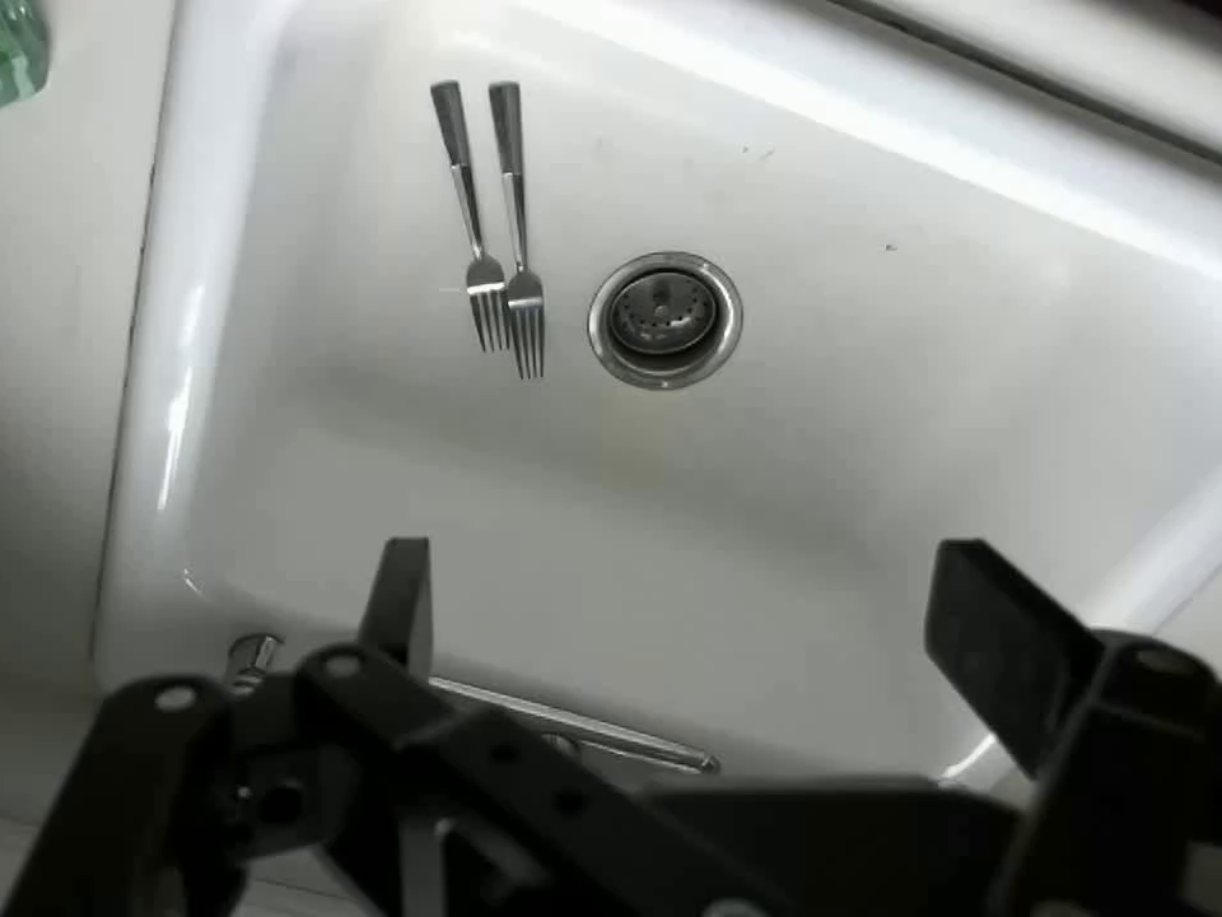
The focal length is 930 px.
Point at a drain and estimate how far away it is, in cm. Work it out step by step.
Position in the image: (667, 320)
Edge pixels: (588, 320), (741, 320)
Apparent span = 741 - 588 = 153 px
Real span ~ 11.4 cm
Depth = focal length * real span / apparent span = 930 * 11.4 / 153 = 69.3 cm
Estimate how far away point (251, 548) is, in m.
0.640
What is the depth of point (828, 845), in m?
0.088
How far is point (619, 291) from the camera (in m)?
0.688
